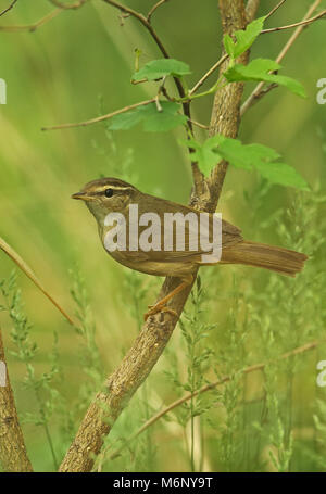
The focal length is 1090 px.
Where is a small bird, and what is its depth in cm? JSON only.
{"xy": [172, 256], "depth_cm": 60.1}
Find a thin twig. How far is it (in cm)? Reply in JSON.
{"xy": [205, 390], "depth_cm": 59.8}
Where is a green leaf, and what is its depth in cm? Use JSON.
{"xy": [246, 160], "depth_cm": 46.8}
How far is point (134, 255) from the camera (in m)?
0.603
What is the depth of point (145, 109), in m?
0.500
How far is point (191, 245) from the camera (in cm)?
59.8
